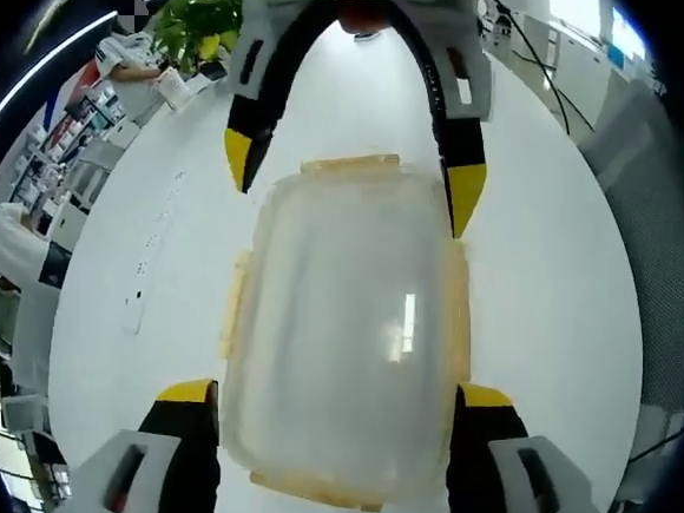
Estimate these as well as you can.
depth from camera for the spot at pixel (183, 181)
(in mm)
I'd estimate 329 mm.
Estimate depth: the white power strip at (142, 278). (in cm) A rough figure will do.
It's roughly 26 cm from the lens.
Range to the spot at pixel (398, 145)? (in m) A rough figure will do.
Maybe 0.24 m.
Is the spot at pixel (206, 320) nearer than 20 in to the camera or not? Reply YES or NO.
YES.
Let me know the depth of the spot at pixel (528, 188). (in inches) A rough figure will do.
Close to 7 in.
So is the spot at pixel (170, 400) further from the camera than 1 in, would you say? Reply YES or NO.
YES.
